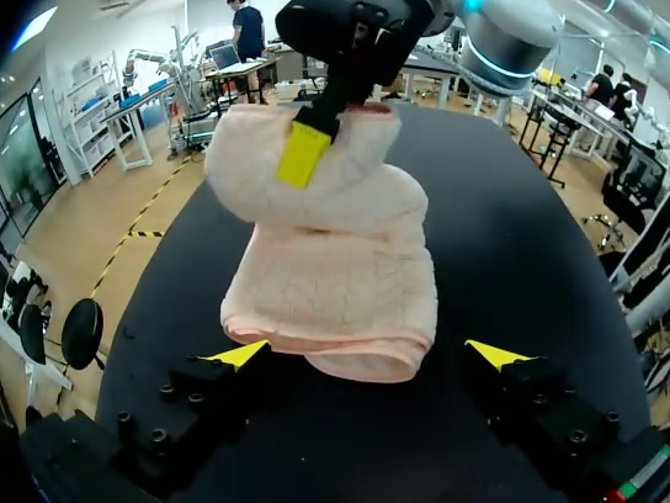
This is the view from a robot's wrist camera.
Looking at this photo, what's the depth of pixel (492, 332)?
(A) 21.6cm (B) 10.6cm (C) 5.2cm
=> A
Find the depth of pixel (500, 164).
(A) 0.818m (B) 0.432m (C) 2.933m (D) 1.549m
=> B
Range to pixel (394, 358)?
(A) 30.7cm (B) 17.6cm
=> B
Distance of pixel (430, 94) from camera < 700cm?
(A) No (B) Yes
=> B
